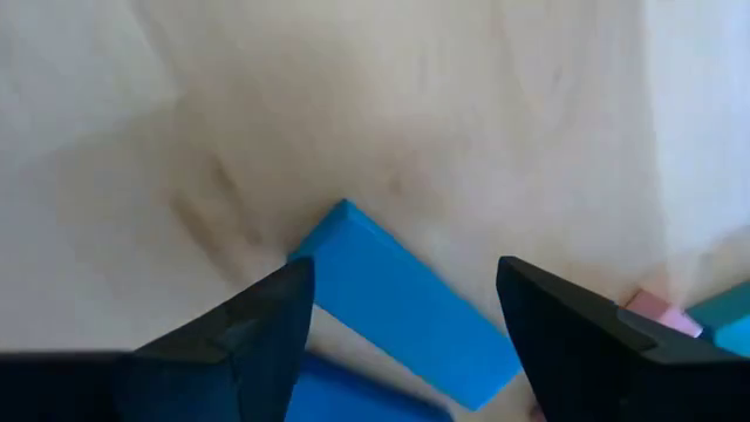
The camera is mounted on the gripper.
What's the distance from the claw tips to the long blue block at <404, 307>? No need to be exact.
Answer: approx. 2 centimetres
